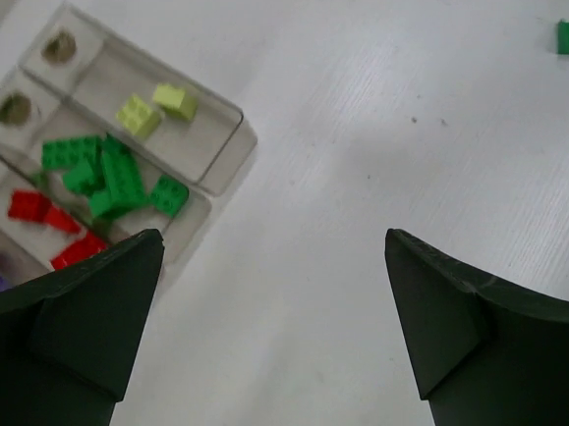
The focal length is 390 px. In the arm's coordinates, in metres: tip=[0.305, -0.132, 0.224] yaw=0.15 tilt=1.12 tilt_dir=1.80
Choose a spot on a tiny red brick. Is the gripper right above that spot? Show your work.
Tiny red brick: at (30, 205)
Going straight down, the gripper lands at: (318, 264)
Offset right in the picture ~ -0.289 m
Offset up in the picture ~ 0.063 m
Picture right, in the arm's axes = (cos(yaw), sin(yaw)) = (cos(0.15), sin(0.15)) = (0.989, 0.149)
Picture up, in the arm's axes = (-sin(yaw), cos(yaw)) = (-0.149, 0.989)
Move = offset right * picture right + offset up * picture up = -0.289 * (0.989, 0.149) + 0.063 * (-0.149, 0.989) = (-0.295, 0.019) m
Target = tip + move = (0.305, -0.132) + (-0.295, 0.019) = (0.010, -0.113) m
Length of the move = sqrt((-0.295)**2 + 0.019**2) = 0.296 m
Lined up (within 0.02 m)? 0.296 >= 0.02, so no
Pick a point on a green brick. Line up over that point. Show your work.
Green brick: at (61, 153)
Going straight down, the gripper lands at: (318, 264)
Offset right in the picture ~ -0.267 m
Offset up in the picture ~ 0.119 m
Picture right, in the arm's axes = (cos(yaw), sin(yaw)) = (cos(0.15), sin(0.15)) = (0.989, 0.149)
Picture up, in the arm's axes = (-sin(yaw), cos(yaw)) = (-0.149, 0.989)
Move = offset right * picture right + offset up * picture up = -0.267 * (0.989, 0.149) + 0.119 * (-0.149, 0.989) = (-0.282, 0.078) m
Target = tip + move = (0.305, -0.132) + (-0.282, 0.078) = (0.023, -0.054) m
Length of the move = sqrt((-0.282)**2 + 0.078**2) = 0.293 m
Lined up before the move (within 0.02 m)? 0.293 >= 0.02, so no
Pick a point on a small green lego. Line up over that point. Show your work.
Small green lego: at (177, 102)
Going straight down, the gripper lands at: (318, 264)
Offset right in the picture ~ -0.128 m
Offset up in the picture ~ 0.156 m
Picture right, in the arm's axes = (cos(yaw), sin(yaw)) = (cos(0.15), sin(0.15)) = (0.989, 0.149)
Picture up, in the arm's axes = (-sin(yaw), cos(yaw)) = (-0.149, 0.989)
Move = offset right * picture right + offset up * picture up = -0.128 * (0.989, 0.149) + 0.156 * (-0.149, 0.989) = (-0.150, 0.135) m
Target = tip + move = (0.305, -0.132) + (-0.150, 0.135) = (0.155, 0.003) m
Length of the move = sqrt((-0.150)**2 + 0.135**2) = 0.202 m
Lined up before the move (within 0.02 m)? 0.202 >= 0.02, so no
